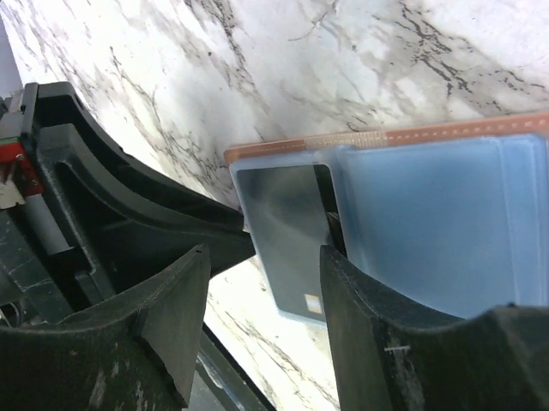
Prompt: Which one is farther, camera-wise: the point at (125,66) or the point at (229,109)?
Response: the point at (125,66)

Prompt: which one is more distant the point at (15,36) or the point at (519,32)
Response: the point at (15,36)

Prompt: Measure how far the point at (519,32) and the point at (15,36) are from each other.
Response: ~49.2 cm

Prompt: Tell me which of the point at (184,262) and the point at (321,235) is more distant from the lens.
Response: the point at (321,235)

Prompt: Quick one: depth of the point at (433,44)?
Response: ~10.1 cm

Prompt: Judging from the image, how far is the point at (229,109) from the point at (433,44)?
Response: ~10.7 cm

